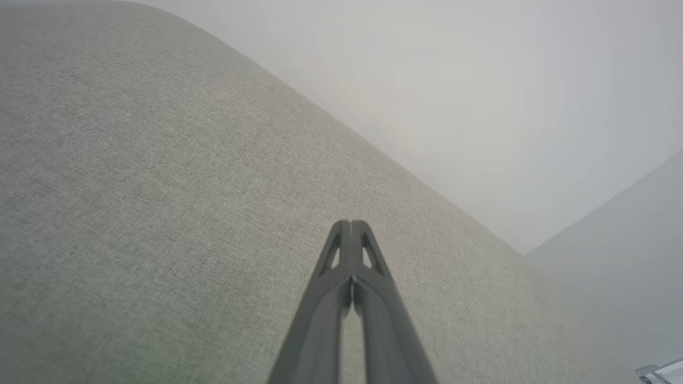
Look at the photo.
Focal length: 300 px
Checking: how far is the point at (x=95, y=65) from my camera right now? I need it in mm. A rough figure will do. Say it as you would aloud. two hundred fifty-five millimetres
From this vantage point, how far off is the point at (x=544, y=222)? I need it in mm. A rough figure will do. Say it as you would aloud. seven hundred fifty-two millimetres
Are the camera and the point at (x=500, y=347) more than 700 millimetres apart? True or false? false
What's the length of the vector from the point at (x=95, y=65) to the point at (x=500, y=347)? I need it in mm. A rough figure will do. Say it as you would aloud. four hundred fifty-eight millimetres
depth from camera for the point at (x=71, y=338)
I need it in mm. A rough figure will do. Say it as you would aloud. one hundred thirty-six millimetres
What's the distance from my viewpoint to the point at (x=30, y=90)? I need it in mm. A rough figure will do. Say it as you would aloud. two hundred four millimetres
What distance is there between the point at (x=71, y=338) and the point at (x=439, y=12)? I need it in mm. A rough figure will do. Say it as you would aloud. six hundred twenty-six millimetres
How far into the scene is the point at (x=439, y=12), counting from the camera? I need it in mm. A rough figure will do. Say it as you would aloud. five hundred nineteen millimetres
